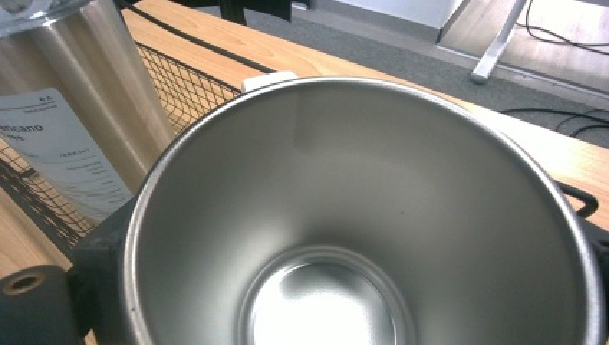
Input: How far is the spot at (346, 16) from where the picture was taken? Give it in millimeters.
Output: 1837
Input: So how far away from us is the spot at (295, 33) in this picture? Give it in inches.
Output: 68.7
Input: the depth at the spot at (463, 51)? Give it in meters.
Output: 1.585
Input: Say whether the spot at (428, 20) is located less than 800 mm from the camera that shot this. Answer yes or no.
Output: no
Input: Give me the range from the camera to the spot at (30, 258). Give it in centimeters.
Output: 24.0
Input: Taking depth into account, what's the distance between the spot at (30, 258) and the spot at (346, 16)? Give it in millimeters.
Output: 1934
